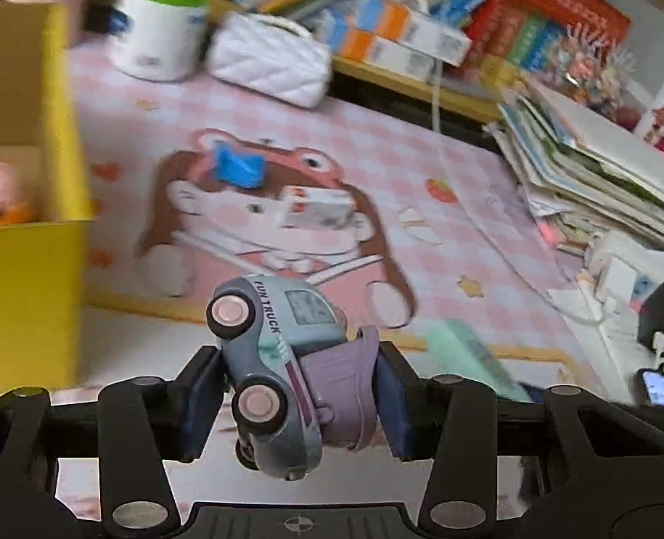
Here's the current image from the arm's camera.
distance camera to the grey toy truck - 13.7 centimeters
green-lidded tub (x, y) - (162, 19)
depth order point (210, 238) vs point (384, 94) - farther - Point (384, 94)
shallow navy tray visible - No
point (170, 426) depth estimate - 10.1 centimeters
